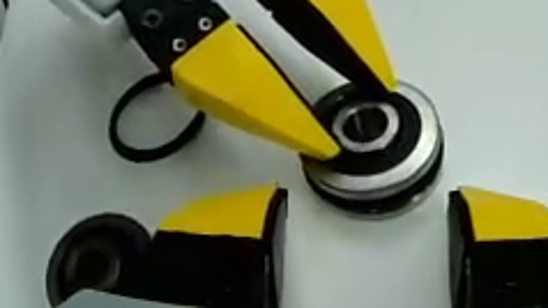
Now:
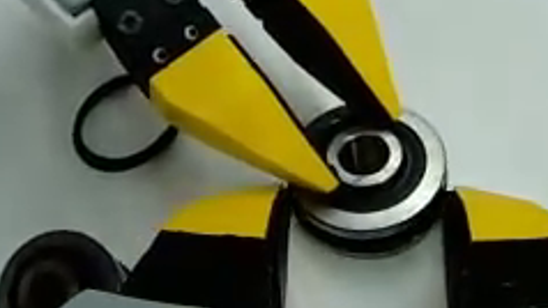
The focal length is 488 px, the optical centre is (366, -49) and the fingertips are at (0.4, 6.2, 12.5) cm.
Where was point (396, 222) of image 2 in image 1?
[396, 181]
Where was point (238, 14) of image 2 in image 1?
[248, 7]
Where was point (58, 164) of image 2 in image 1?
[97, 158]
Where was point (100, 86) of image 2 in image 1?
[134, 84]
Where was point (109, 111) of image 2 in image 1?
[142, 106]
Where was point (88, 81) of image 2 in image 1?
[122, 79]
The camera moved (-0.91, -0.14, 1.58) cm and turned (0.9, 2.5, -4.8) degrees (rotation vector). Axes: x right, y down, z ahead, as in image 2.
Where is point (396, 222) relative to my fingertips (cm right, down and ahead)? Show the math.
In image 1: (396, 181)
Lens distortion: large, but it has little effect on this depth
Without the rotation = (396, 181) rotated by (-0.9, -2.5, 4.8) degrees = (355, 191)
Parallax in x = 355 - 396 = -41 px
Pixels from centre = 355 - 366 = -11 px
Depth = (focal length × move right - pixels from centre × move ahead) / parallax = (488 × (-0.91) - (-11) × 1.58) / (-41) = (-444.08 - (-17.38)) / (-41) = -426.7 / (-41) = 10.4 cm
Right of the camera ≈ 0.7 cm
Down from the camera ≈ 6.5 cm
Offset = (right, down, depth) - fingertips = (0.7, 6.5, 10.4) - (0.4, 6.2, 12.5) = (0.3, 0.3, -2.1) cm
Would the fingertips close on that exact spot? yes
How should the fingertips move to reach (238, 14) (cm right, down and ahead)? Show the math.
In image 1: (248, 7)
Lens distortion: too large to triangulate
Depth ≈ 20.3 cm
Right of the camera ≈ -5.5 cm
Down from the camera ≈ 2.7 cm
Offset = (right, down, depth) - fingertips = (-5.5, 2.7, 20.3) - (0.4, 6.2, 12.5) = (-5.9, -3.5, 7.8) cm
Would the fingertips close on that exact spot? no
